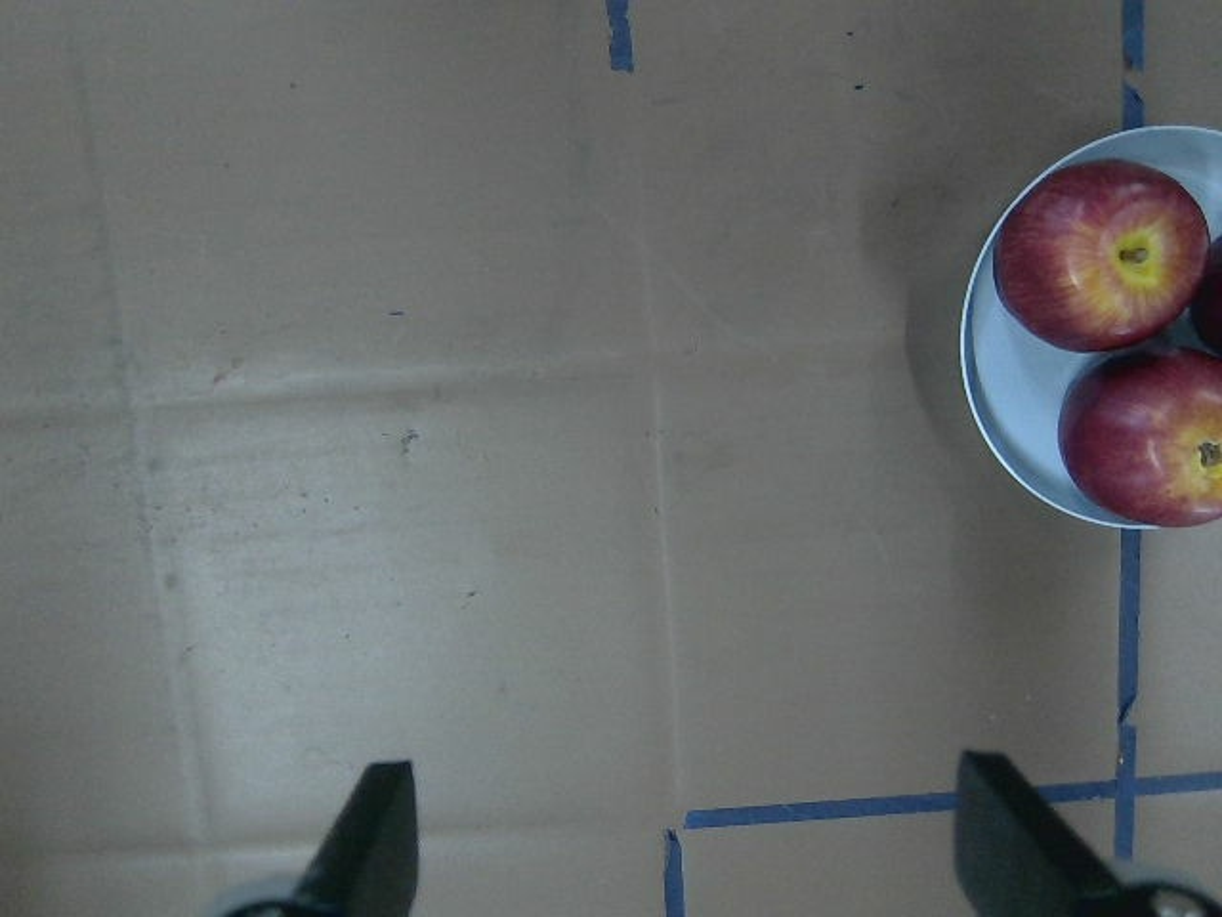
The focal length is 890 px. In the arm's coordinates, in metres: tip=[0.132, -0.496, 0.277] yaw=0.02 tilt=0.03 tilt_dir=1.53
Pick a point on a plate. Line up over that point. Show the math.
Plate: at (1016, 377)
Spot straight below the gripper: (640, 532)
Error right in the picture ≈ 0.179 m
Error up in the picture ≈ 0.072 m
Picture right, in the arm's axes = (cos(yaw), sin(yaw)) = (cos(0.02), sin(0.02)) = (1.000, 0.020)
Picture up, in the arm's axes = (-sin(yaw), cos(yaw)) = (-0.020, 1.000)
Move = error right × picture right + error up × picture up = 0.179 × (1.000, 0.020) + 0.072 × (-0.020, 1.000) = (0.178, 0.076) m
Goal = tip + move = (0.132, -0.496) + (0.178, 0.076) = (0.310, -0.420) m
Length of the move = √(0.178² + 0.076²) = 0.194 m
Lined up before moving (within 0.02 m)? 0.194 ≥ 0.02, so no
